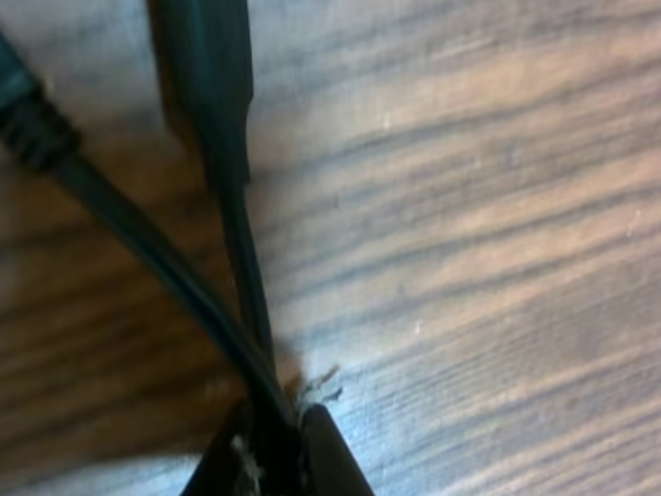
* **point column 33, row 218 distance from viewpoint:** 7.7 centimeters
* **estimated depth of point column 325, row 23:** 8.3 centimeters
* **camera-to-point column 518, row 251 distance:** 10.5 centimeters
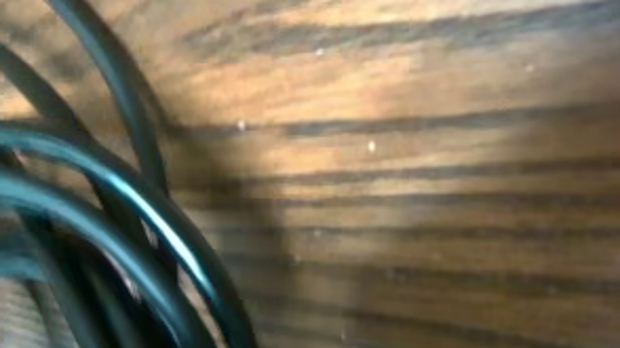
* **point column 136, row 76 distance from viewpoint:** 11.3 centimeters
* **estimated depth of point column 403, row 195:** 9.3 centimeters
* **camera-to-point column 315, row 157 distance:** 9.9 centimeters
